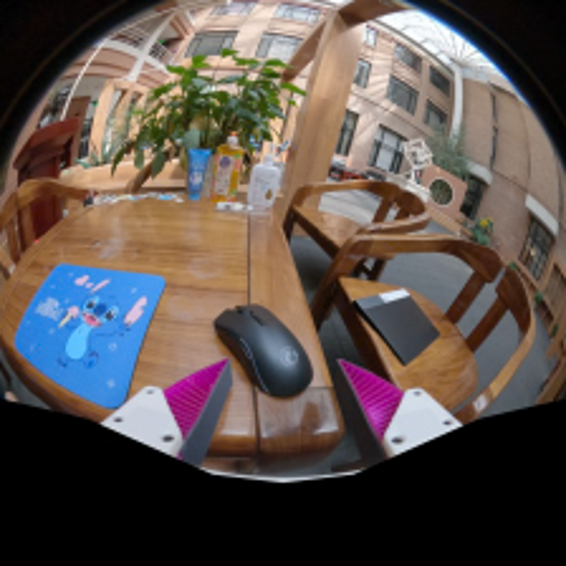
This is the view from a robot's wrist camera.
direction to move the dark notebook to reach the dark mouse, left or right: left
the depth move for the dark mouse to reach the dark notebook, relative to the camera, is farther
